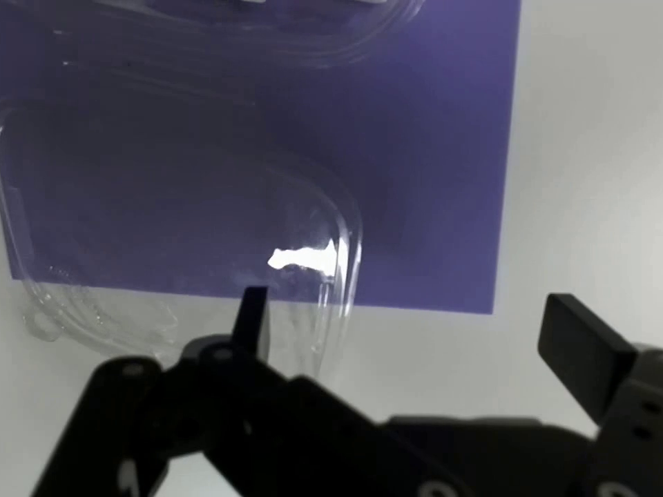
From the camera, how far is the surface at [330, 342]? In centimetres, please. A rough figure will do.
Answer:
Somewhere near 25 centimetres.
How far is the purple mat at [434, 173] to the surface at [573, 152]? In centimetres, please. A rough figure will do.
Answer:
5 centimetres or so.
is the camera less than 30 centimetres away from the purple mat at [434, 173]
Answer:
yes
